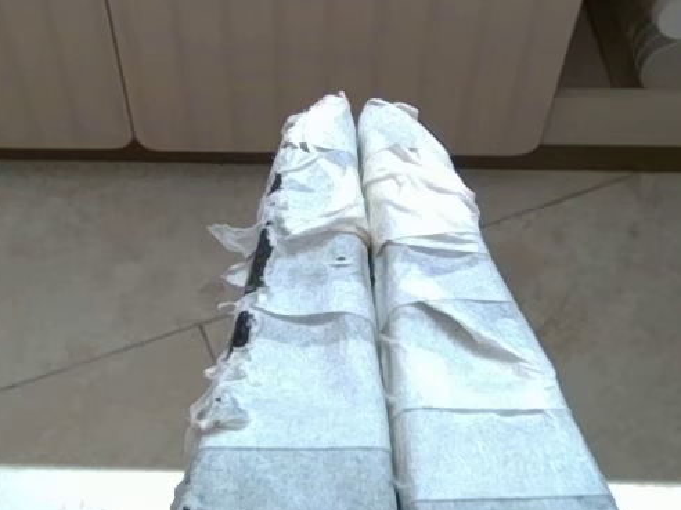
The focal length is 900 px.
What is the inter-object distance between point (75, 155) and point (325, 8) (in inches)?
14.39

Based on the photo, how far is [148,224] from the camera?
3.112 ft

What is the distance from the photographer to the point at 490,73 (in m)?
0.86

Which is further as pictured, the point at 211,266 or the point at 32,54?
the point at 211,266

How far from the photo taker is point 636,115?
3.109ft

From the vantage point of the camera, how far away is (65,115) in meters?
0.90

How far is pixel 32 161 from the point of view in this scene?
99.3 centimetres

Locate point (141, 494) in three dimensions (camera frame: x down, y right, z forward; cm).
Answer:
(20.3, -17.0, 77.3)

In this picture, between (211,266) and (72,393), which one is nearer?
(72,393)

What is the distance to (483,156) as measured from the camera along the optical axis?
101.0cm

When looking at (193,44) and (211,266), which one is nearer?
(193,44)

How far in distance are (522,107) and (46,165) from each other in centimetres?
51.9

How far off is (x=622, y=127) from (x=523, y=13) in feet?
0.72

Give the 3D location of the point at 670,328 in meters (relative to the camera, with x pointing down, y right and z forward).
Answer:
(0.069, 0.316, 0.896)

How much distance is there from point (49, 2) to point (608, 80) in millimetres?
575

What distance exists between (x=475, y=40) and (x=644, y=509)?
1.416 ft

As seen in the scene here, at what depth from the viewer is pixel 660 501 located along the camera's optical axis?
2.603 ft

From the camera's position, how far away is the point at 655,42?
0.91 metres

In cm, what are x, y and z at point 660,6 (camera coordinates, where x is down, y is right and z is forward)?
(-24.2, 31.0, 87.9)

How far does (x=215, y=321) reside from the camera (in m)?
0.88

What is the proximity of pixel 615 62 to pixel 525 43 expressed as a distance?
0.18m
